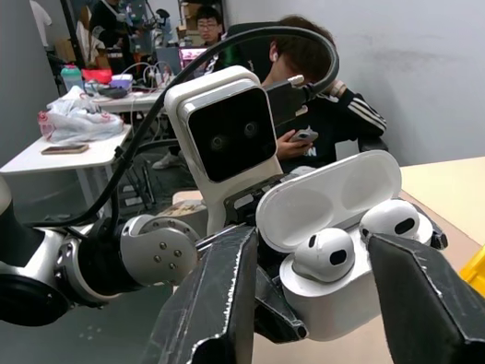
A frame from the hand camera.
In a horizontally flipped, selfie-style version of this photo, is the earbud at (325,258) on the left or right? left
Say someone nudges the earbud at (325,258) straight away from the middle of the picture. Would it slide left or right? right
